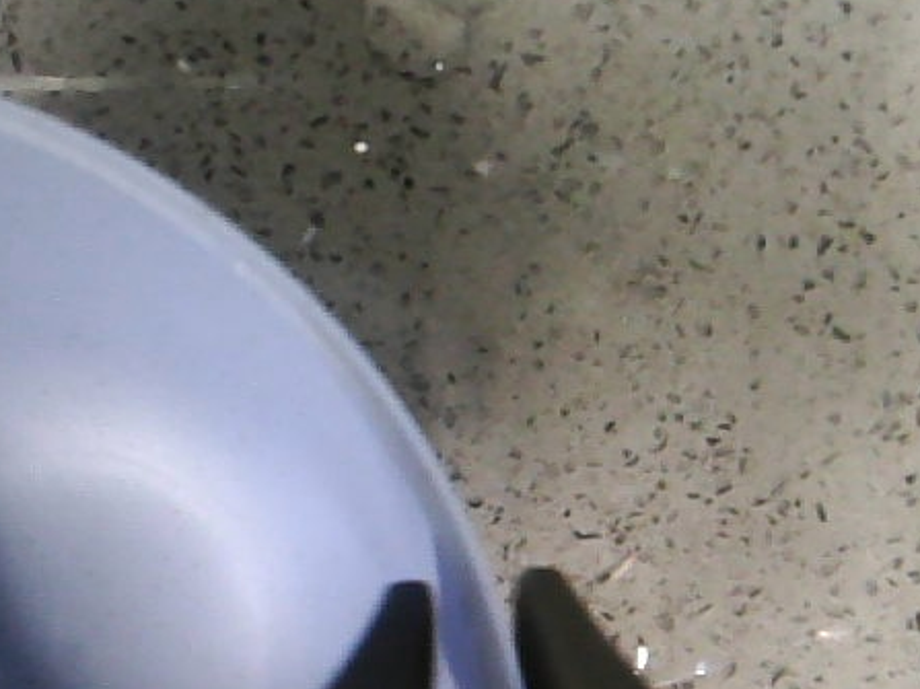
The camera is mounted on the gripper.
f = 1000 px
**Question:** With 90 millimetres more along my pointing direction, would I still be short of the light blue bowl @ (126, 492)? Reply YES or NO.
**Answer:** NO

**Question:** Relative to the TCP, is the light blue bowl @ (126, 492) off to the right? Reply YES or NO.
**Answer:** NO

